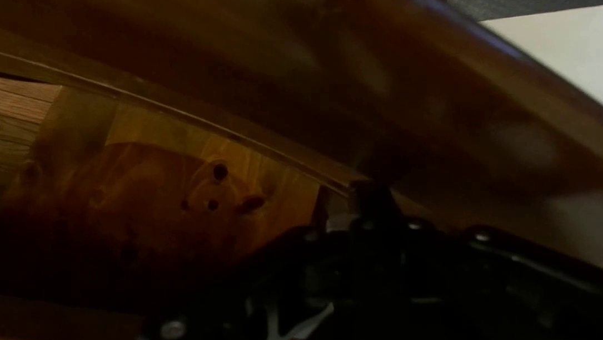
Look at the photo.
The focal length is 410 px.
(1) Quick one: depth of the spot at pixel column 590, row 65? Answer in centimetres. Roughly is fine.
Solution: 44
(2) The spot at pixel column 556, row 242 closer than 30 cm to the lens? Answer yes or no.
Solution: yes
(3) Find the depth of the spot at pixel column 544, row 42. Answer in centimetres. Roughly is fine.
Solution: 50
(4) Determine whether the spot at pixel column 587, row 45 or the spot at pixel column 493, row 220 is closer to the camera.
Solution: spot at pixel column 493, row 220
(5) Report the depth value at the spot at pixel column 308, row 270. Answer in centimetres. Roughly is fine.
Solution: 12
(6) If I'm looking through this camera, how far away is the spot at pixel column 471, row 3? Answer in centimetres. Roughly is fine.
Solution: 102
